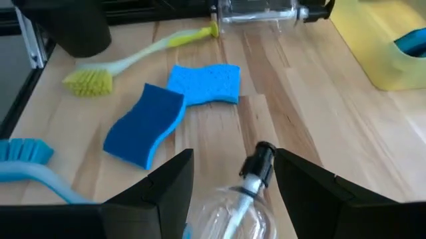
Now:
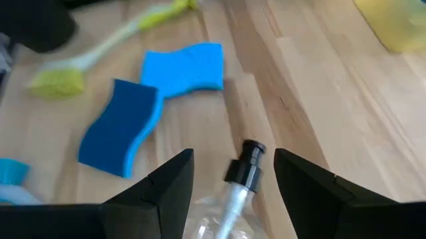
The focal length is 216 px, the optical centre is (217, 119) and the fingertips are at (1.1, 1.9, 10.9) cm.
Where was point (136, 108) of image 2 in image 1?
[162, 109]
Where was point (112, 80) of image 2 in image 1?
[142, 84]
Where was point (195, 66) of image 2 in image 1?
[216, 81]
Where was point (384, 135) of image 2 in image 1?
[373, 155]
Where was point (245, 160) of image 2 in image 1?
[260, 156]
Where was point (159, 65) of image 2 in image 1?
[184, 77]
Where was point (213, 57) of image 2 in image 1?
[232, 76]
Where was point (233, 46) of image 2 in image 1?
[248, 70]
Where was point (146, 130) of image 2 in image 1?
[170, 129]
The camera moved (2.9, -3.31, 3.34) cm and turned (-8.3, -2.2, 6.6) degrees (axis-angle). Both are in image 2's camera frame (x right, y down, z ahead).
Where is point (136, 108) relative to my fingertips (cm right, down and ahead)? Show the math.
Match in image 1: (162, 109)
Lens distortion: small
Corrected for the turn = (162, 109) rotated by (8.3, 2.2, -6.6) degrees = (167, 84)
Shift in x = 167 − 136 = 31 px
Pixels from centre = 167 − 217 = -50 px
Depth = (focal length × move right − pixels from centre × move ahead) ÷ shift = (216 × 2.9 − (-50) × 3.34) ÷ 31 = (626.4 − (-167)) ÷ 31 = 793.4 ÷ 31 = 25.6 cm
Right of the camera = (x − centre x) × depth ÷ focal length = (136 − 217) × 25.6 ÷ 216 = -9.6 cm
Down from the camera = (y − centre y) × depth ÷ focal length = (108 − 119) × 25.6 ÷ 216 = -1.3 cm
Offset = (right, down, depth) − fingertips = (-9.6, -1.3, 25.6) − (1.1, 1.9, 10.9) = (-10.7, -3.2, 14.7) cm
Would the fingertips close on that exact spot? no
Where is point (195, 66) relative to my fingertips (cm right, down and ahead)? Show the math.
Match in image 1: (216, 81)
Lens distortion: small
Corrected for the turn = (216, 81) rotated by (8.3, 2.2, -6.6) degrees = (218, 48)
Shift in x = 218 − 195 = 23 px
Pixels from centre = 218 − 217 = 1 px
Depth = (focal length × move right − pixels from centre × move ahead) ÷ shift = (216 × 2.9 − 1 × 3.34) ÷ 23 = (626.4 − 3.34) ÷ 23 = 623.06 ÷ 23 = 27.1 cm
Right of the camera = (x − centre x) × depth ÷ focal length = (195 − 217) × 27.1 ÷ 216 = -2.8 cm
Down from the camera = (y − centre y) × depth ÷ focal length = (66 − 119) × 27.1 ÷ 216 = -6.6 cm
Offset = (right, down, depth) − fingertips = (-2.8, -6.6, 27.1) − (1.1, 1.9, 10.9) = (-3.9, -8.5, 16.2) cm
Would the fingertips close on that exact spot? no
